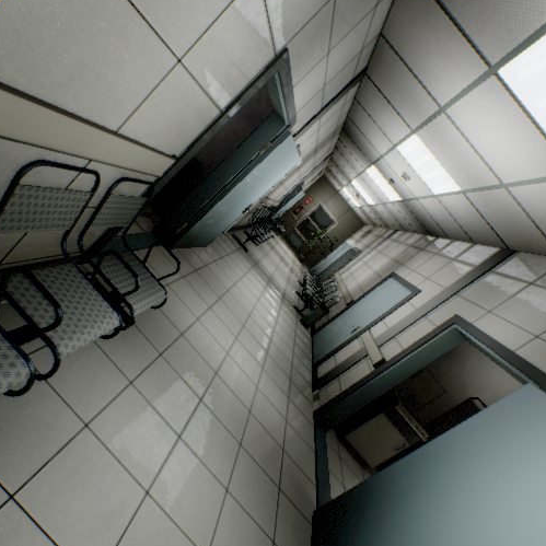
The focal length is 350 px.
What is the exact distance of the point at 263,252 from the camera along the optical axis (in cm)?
1004

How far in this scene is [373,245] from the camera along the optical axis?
11258mm

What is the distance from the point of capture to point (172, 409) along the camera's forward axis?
247cm

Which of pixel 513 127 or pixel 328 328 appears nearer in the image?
pixel 513 127

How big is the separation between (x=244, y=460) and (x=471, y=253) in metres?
4.68

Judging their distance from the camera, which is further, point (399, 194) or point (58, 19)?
point (399, 194)

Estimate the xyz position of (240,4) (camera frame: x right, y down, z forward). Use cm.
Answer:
(-16, -121, 161)

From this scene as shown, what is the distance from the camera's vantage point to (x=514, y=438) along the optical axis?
232 cm

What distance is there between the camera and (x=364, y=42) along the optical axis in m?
3.57

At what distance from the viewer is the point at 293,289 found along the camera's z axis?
996 centimetres

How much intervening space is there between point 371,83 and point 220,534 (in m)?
5.07

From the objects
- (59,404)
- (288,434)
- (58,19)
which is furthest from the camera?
(288,434)

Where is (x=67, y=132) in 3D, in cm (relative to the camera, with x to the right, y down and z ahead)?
(-82, -55, 135)

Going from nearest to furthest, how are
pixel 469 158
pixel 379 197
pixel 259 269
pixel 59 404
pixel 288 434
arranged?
pixel 59 404, pixel 288 434, pixel 469 158, pixel 259 269, pixel 379 197

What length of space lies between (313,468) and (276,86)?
11.9ft

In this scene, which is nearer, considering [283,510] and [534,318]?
[283,510]

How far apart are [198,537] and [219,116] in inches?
104

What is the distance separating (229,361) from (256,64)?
8.98 ft

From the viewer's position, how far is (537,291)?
12.1ft

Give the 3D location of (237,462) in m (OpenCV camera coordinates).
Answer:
(-0.28, 1.48, 2.68)

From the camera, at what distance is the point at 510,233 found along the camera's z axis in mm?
4454

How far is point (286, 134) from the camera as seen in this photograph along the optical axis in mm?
4048

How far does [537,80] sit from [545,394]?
6.85 ft
